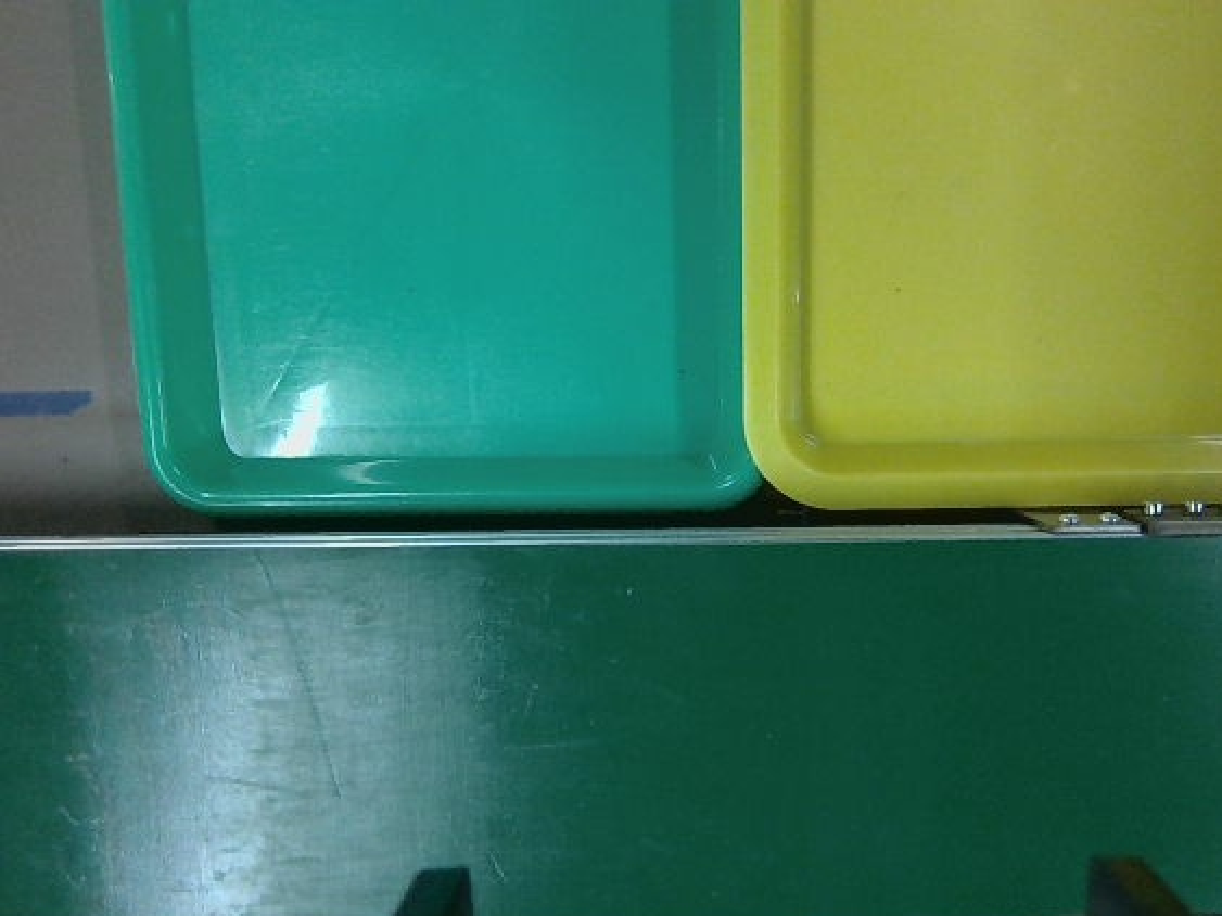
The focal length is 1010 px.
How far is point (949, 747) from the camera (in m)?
0.377
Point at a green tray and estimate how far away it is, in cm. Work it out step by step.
Position in the image: (430, 229)
Edges: (129, 257), (739, 251)
Apparent size = sqrt((739 - 129)**2 + (257 - 251)**2) = 610 px
Actual size ~ 23.8 cm
Distance = focal length * actual size / apparent size = 1010 * 23.8 / 610 = 39.4 cm
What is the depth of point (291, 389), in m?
0.422
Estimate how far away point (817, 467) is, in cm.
40.2
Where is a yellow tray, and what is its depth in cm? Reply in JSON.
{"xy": [1068, 248], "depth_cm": 41.1}
